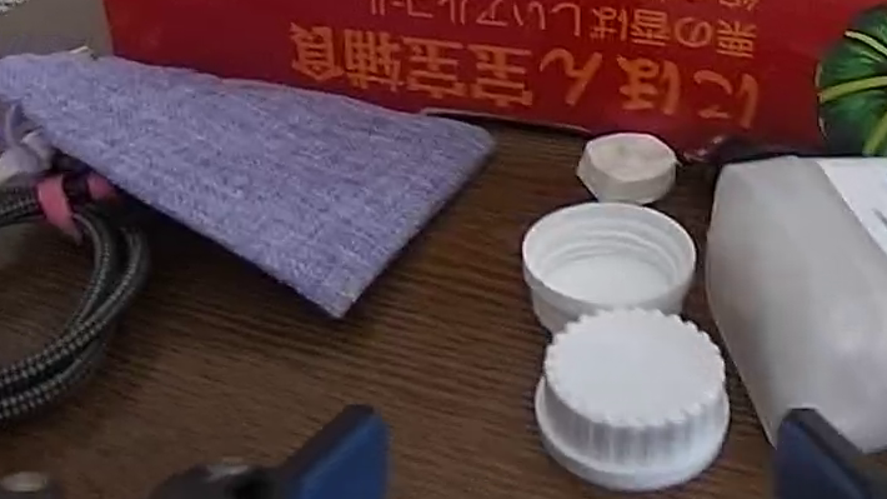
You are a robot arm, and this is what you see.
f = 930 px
Is the upturned white cap located at (609, 265) small enough across to fit between gripper fingers set to 0.092 m? Write 1 for yes and 0 for no.
1
If the ribbed white cap located at (634, 415) were pushed to the red cardboard box located at (584, 53), would it move closer to the viewer or farther from the viewer?
farther
Hey, the place where the upturned white cap located at (609, 265) is: how would the ribbed white cap located at (634, 415) have to move to get there, in the camera's left/right, up/down and forward/back? A rough figure will do.
left 0.00 m, up 0.03 m, forward 0.04 m
